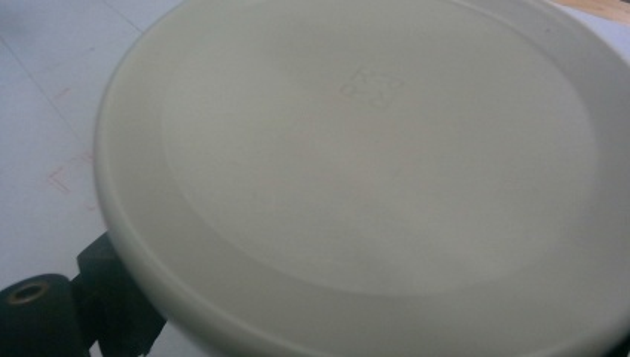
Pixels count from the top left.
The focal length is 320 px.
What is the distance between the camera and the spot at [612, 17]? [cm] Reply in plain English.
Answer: Relative to the camera, the spot at [612, 17] sits at a depth of 31.0 cm.
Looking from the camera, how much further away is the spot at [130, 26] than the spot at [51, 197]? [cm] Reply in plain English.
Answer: With the spot at [51, 197] set to zero depth, the spot at [130, 26] sits at 10.8 cm.
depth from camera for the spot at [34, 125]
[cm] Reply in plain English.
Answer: Relative to the camera, the spot at [34, 125] sits at a depth of 21.8 cm.
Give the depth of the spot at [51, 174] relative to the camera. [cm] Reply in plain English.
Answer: The estimated depth of the spot at [51, 174] from the camera is 19.3 cm.
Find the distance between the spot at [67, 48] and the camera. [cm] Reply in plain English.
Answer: Looking through the camera, the spot at [67, 48] is about 27.2 cm away.
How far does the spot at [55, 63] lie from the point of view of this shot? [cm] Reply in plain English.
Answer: The image puts the spot at [55, 63] at a depth of 26.0 cm.
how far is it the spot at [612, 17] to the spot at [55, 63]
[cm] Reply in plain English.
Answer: The distance of the spot at [612, 17] from the spot at [55, 63] is about 50.3 cm.
